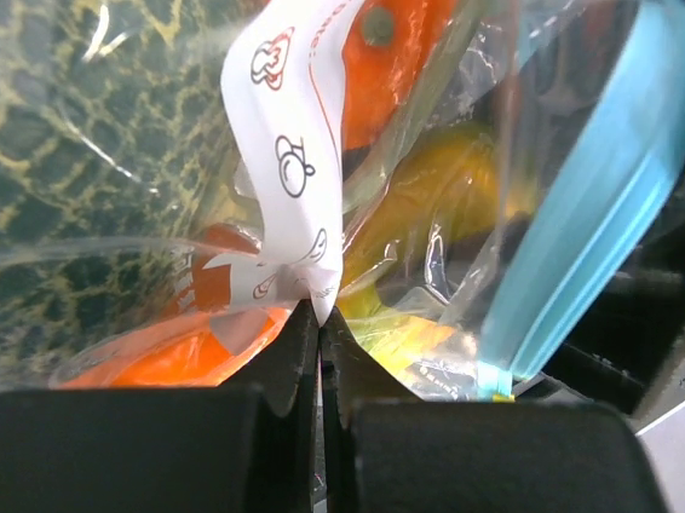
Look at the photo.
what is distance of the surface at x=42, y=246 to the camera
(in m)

0.095 m

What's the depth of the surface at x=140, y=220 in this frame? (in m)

0.104 m

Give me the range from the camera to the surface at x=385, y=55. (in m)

0.118 m

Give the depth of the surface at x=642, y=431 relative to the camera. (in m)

0.435 m

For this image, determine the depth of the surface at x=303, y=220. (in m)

0.114 m

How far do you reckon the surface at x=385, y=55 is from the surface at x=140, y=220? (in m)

0.072 m

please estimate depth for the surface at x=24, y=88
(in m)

0.079 m

